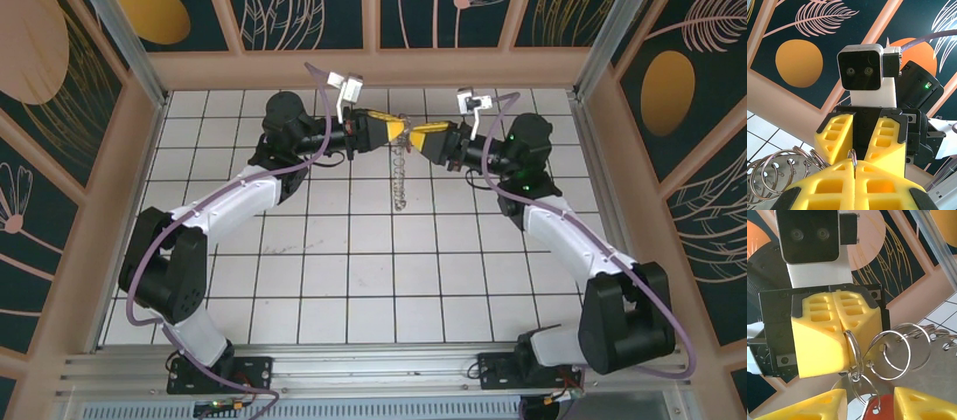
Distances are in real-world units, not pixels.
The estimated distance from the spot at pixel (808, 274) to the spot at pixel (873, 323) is 7.8 centimetres.
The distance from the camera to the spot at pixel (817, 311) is 12.5 centimetres.
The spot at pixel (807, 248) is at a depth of 16.0 centimetres.
